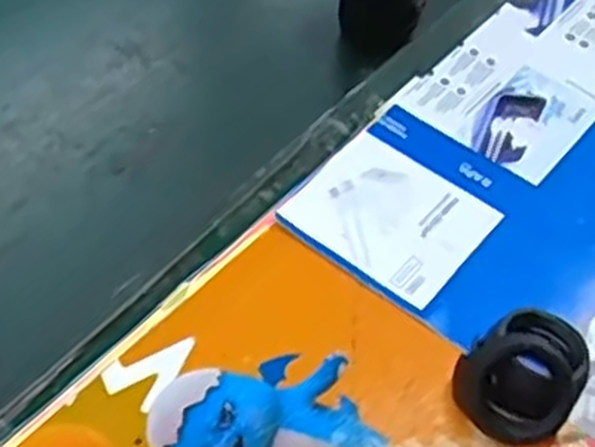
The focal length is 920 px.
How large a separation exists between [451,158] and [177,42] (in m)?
0.258

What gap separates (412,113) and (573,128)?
119 millimetres

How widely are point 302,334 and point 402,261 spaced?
83mm

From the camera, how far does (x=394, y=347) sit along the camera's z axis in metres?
0.562

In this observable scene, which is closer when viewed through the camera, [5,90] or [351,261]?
[351,261]

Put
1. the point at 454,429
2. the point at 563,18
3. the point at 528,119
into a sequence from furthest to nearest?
the point at 563,18, the point at 528,119, the point at 454,429

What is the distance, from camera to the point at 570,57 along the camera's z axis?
736mm

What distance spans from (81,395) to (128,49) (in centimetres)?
32.6

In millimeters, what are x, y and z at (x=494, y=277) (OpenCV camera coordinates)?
(127, 35, 595)

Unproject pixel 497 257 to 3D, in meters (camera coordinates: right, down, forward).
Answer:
(0.132, 0.022, 0.606)

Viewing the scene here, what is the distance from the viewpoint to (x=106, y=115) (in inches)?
27.55

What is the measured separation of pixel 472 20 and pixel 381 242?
0.244 meters

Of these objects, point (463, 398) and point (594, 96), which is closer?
point (463, 398)

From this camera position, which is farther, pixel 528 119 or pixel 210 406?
pixel 528 119

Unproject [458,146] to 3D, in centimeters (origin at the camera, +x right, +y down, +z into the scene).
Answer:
(11.7, -5.5, 66.7)

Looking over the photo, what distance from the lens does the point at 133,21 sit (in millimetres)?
784

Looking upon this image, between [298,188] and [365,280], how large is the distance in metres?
0.089

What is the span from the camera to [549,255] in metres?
0.613

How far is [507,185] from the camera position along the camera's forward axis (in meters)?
0.646

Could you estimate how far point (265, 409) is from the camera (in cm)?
53.2

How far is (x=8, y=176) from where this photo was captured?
2.155 feet

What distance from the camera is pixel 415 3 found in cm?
73.0

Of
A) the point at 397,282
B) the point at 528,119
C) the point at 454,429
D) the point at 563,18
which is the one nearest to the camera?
the point at 454,429
